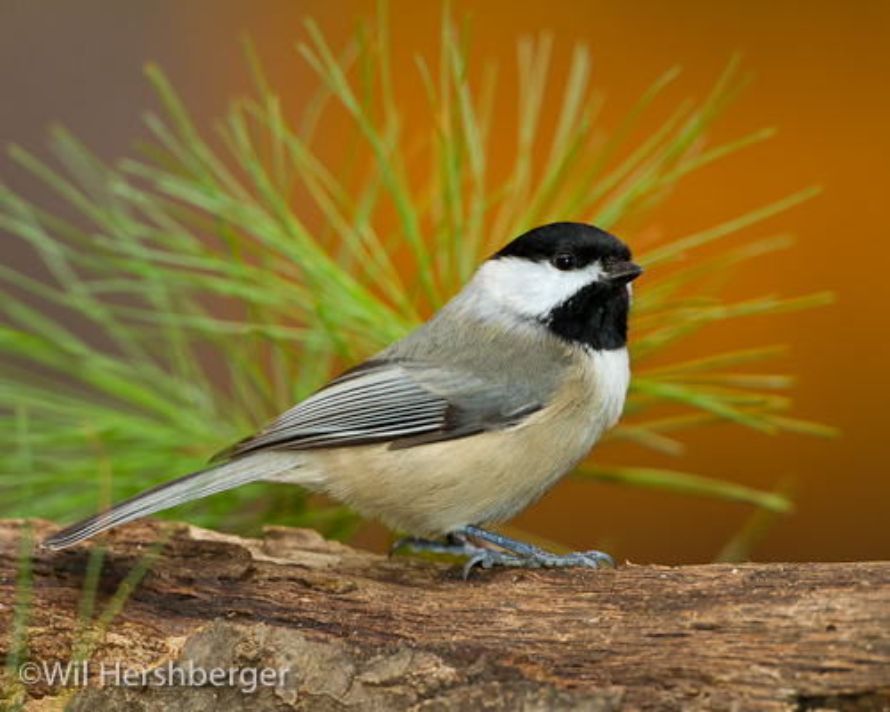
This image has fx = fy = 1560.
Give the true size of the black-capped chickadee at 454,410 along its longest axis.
120 mm.
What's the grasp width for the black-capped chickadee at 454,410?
49 mm.
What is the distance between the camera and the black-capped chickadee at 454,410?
287 mm.
